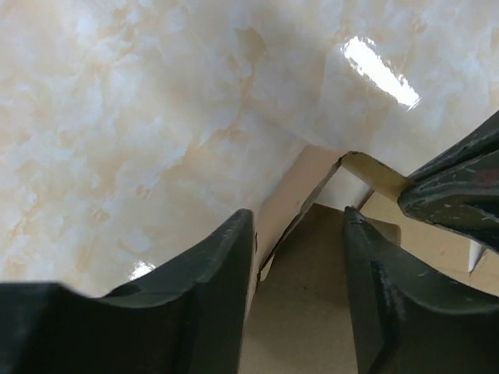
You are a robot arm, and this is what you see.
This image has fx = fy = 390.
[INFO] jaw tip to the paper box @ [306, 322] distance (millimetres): 39
